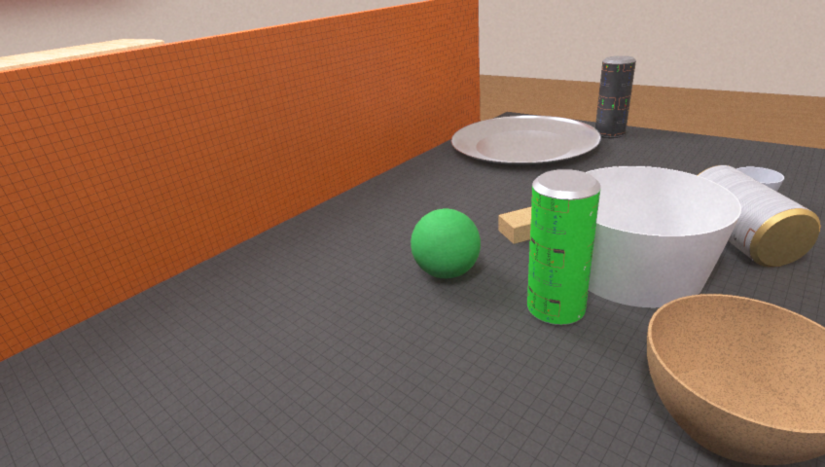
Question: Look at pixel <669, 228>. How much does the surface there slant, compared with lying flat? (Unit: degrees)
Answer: 81

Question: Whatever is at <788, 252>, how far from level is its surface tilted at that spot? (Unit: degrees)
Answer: 90

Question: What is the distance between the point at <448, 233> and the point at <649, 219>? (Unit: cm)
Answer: 24.2

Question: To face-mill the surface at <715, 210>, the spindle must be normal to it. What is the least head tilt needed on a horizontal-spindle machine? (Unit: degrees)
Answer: 8

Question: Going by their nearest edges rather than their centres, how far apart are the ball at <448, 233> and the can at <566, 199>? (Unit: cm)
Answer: 6.1

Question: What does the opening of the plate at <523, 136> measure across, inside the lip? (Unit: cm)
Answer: 25.7

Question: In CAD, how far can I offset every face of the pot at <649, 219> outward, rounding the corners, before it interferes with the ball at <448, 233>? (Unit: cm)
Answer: 8.6

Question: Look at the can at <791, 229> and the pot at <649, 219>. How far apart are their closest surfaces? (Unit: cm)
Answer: 3.1

